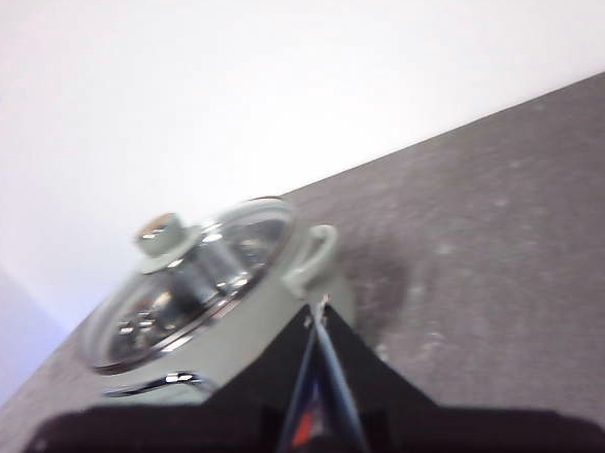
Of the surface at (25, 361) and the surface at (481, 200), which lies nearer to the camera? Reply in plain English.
Comparing the surface at (25, 361) and the surface at (481, 200), the smaller distance from the camera belongs to the surface at (481, 200).
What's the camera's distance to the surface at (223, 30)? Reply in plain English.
The estimated depth of the surface at (223, 30) from the camera is 79.8 cm.
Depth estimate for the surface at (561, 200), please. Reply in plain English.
In this image, the depth of the surface at (561, 200) is roughly 46.6 cm.
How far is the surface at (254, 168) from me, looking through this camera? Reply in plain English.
From where the picture was taken, the surface at (254, 168) is about 95.0 cm away.
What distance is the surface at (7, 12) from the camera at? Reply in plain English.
Looking through the camera, the surface at (7, 12) is about 89.0 cm away.
